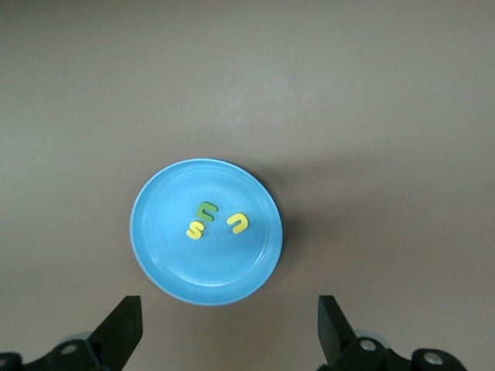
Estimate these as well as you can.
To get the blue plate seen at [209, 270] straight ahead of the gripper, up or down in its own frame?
down
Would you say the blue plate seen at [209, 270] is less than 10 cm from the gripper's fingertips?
no
